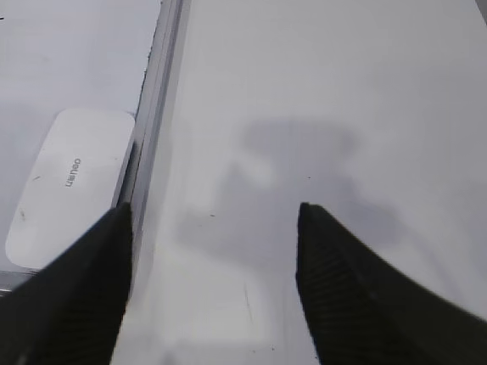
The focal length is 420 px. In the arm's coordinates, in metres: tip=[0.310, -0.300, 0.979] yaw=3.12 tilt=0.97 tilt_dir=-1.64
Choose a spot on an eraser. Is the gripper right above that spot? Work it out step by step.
Eraser: at (69, 188)
Where the gripper would land: (190, 328)
Gap right in the picture ≈ -0.086 m
Gap up in the picture ≈ 0.086 m
Picture right, in the arm's axes = (cos(yaw), sin(yaw)) = (cos(3.12), sin(3.12)) = (-1.000, 0.022)
Picture up, in the arm's axes = (-sin(yaw), cos(yaw)) = (-0.022, -1.000)
Move = gap right × picture right + gap up × picture up = -0.086 × (-1.000, 0.022) + 0.086 × (-0.022, -1.000) = (0.084, -0.088) m
Goal = tip + move = (0.310, -0.300) + (0.084, -0.088) = (0.394, -0.388) m
Length of the move = √(0.084² + (-0.088)²) = 0.122 m
Lined up (within 0.02 m)? 0.122 ≥ 0.02, so no
